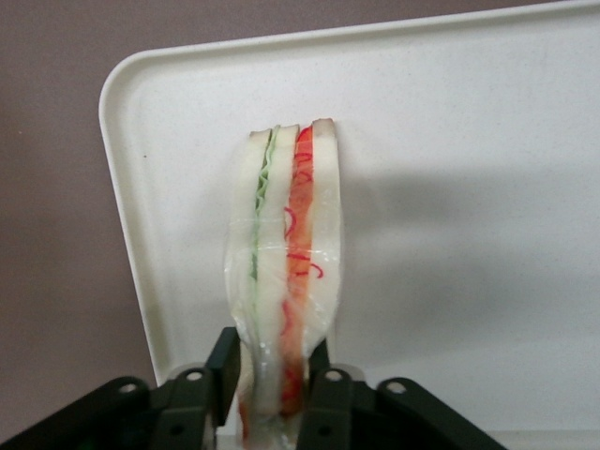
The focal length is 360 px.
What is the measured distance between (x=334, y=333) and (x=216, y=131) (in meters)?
0.141

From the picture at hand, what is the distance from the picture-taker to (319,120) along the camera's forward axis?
0.195 m

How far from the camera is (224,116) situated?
201mm

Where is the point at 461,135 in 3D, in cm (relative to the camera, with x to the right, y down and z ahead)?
(8.6, -5.1, 19.5)

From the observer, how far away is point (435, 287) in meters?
0.217

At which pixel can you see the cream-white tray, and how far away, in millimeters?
(470, 142), 195 millimeters

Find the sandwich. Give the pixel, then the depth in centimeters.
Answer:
(286, 253), 15.0 centimeters

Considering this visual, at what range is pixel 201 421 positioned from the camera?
89mm

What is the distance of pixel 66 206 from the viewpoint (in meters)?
0.224

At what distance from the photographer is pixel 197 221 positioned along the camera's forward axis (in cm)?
21.7

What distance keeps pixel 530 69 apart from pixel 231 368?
202 mm

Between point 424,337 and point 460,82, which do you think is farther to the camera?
point 424,337

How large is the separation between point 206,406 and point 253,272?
0.194ft

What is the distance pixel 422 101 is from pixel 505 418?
0.208 meters

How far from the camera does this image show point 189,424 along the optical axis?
8.7cm

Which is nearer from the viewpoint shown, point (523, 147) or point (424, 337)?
point (523, 147)

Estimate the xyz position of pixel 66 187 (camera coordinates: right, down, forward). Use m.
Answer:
(-0.145, -0.026, 0.221)

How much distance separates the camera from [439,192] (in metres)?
0.203
